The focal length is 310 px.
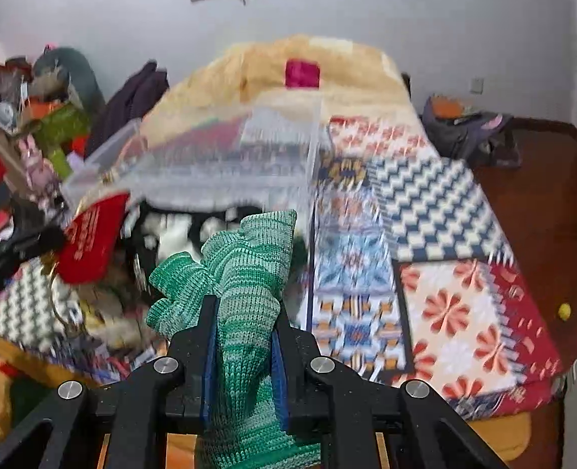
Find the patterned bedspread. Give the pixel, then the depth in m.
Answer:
(449,199), 0.299 m

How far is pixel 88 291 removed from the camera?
0.189m

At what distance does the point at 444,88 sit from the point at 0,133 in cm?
258.3

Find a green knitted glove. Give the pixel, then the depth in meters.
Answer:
(243, 295), 0.103 meters

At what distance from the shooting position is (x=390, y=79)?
69.3 cm

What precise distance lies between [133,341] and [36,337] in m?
0.122

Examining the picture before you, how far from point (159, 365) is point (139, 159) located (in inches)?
14.98

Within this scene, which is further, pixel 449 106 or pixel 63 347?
pixel 449 106

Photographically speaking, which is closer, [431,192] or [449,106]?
[431,192]

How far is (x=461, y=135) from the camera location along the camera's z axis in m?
1.170

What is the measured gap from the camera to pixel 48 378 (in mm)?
184

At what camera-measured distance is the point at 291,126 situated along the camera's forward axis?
52.2cm

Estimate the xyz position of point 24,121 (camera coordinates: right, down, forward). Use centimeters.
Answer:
(-136.6, -61.5, 112.4)

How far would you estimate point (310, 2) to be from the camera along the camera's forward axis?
117.8cm

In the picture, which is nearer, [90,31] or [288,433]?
[288,433]

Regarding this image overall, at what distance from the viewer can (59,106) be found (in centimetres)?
128.8

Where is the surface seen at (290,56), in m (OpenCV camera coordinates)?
(0.021, -0.450, 0.700)

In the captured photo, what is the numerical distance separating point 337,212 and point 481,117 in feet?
4.123

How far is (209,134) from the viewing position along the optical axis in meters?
0.497
